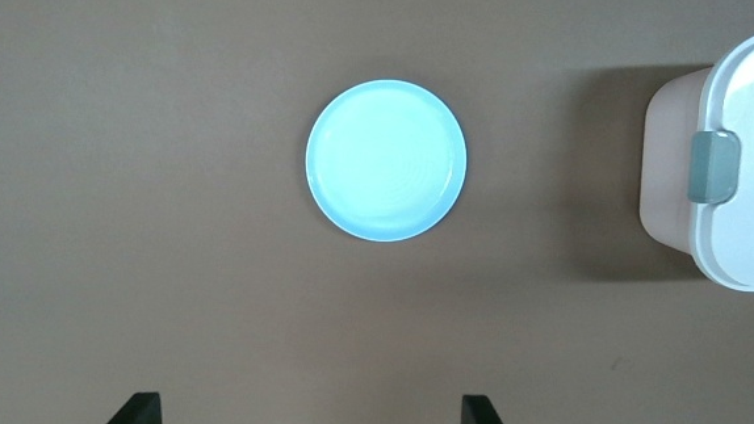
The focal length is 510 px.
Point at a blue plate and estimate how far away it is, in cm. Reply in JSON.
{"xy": [386, 154], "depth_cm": 59.9}
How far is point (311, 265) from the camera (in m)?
0.626
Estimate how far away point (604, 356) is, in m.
0.646
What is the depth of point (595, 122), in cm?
59.9
